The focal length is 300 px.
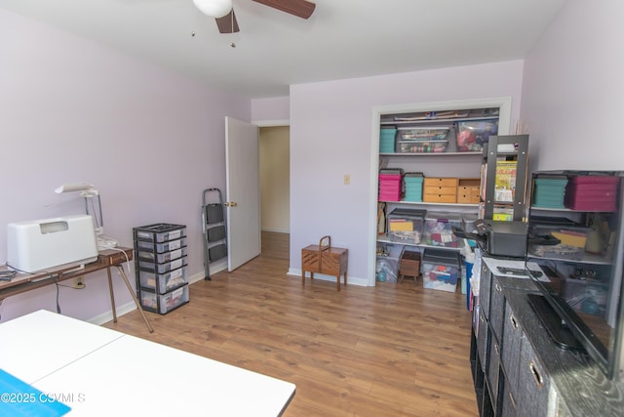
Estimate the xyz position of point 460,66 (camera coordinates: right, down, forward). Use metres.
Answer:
(1.46, -1.39, 2.97)

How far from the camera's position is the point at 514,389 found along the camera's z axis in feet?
3.48

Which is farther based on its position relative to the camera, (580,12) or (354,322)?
(354,322)

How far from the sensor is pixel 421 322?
2654mm

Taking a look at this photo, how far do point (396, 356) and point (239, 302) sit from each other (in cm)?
161

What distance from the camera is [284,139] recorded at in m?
6.32

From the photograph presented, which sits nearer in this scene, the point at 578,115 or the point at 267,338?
the point at 578,115

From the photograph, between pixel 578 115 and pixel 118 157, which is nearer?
pixel 578 115

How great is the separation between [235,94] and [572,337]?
4131 mm

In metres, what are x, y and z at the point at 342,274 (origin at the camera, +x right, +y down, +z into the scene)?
(0.35, 0.76, 3.47)

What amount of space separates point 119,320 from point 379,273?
2.71 meters

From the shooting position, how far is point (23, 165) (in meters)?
2.07

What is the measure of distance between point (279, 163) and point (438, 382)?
5.16 m

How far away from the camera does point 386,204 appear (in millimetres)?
3854

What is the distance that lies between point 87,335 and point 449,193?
3.25 metres

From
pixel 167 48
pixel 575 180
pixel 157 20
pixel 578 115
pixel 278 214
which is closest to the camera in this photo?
pixel 575 180

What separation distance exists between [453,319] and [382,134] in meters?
2.06

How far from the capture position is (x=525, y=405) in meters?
0.93

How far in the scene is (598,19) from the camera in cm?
141

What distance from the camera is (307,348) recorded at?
89.3 inches

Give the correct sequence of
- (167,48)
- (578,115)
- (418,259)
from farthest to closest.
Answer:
(418,259)
(167,48)
(578,115)

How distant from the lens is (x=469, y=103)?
2.97 m

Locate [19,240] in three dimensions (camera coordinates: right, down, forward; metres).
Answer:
(-1.75, 0.19, 1.81)
